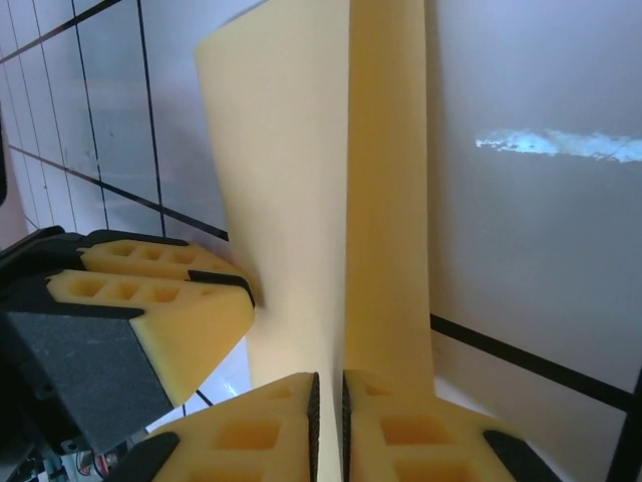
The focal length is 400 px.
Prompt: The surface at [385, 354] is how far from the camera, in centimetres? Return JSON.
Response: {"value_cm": 10.0}

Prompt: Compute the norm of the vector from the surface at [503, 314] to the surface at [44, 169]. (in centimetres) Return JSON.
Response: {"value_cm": 46.1}

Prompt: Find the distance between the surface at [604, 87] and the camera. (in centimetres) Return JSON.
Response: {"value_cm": 6.3}

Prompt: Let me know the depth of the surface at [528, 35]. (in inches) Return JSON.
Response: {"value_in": 2.7}

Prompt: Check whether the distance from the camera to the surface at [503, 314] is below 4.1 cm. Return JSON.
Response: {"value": false}

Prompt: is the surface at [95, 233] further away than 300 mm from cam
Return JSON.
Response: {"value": false}

